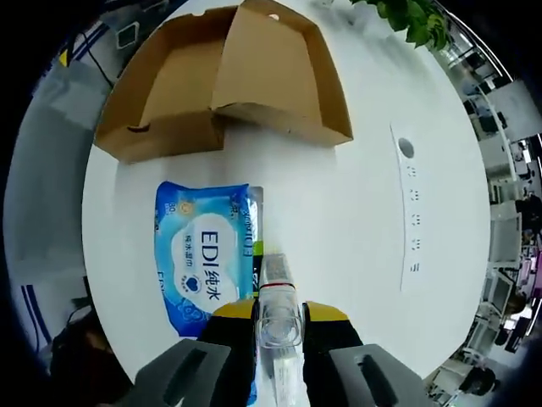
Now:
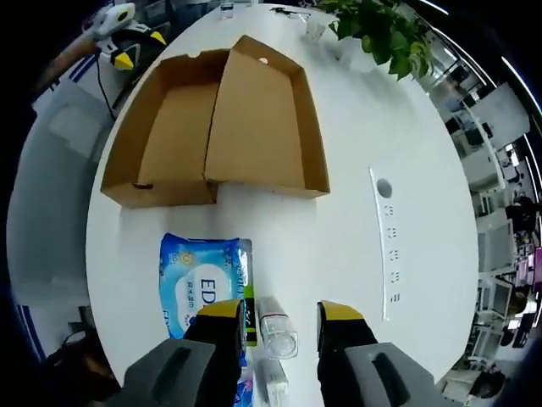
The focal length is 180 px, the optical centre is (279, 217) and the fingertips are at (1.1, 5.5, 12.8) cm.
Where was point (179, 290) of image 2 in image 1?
[175, 246]
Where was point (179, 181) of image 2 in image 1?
[181, 115]
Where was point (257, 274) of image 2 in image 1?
[268, 227]
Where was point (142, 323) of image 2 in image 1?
[137, 289]
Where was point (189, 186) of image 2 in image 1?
[192, 129]
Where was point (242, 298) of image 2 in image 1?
[250, 254]
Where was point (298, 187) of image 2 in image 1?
[318, 125]
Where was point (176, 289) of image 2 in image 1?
[172, 245]
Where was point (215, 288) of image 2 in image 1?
[218, 242]
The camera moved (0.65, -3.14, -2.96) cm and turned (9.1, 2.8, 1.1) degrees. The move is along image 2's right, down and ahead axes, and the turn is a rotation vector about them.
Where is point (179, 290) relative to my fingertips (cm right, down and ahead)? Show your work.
Match in image 1: (175, 246)
Lens distortion: too large to triangulate
Depth ≈ 18.4 cm
Right of the camera ≈ -12.4 cm
Down from the camera ≈ 9.0 cm
Offset = (right, down, depth) - fingertips = (-12.4, 9.0, 18.4) - (1.1, 5.5, 12.8) = (-13.5, 3.5, 5.6) cm
Between the fingers? no
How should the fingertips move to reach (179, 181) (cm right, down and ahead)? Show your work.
Match in image 1: (181, 115)
Lens distortion: too large to triangulate
Depth ≈ 15.9 cm
Right of the camera ≈ -10.1 cm
Down from the camera ≈ -3.7 cm
Offset = (right, down, depth) - fingertips = (-10.1, -3.7, 15.9) - (1.1, 5.5, 12.8) = (-11.2, -9.2, 3.1) cm
Between the fingers? no
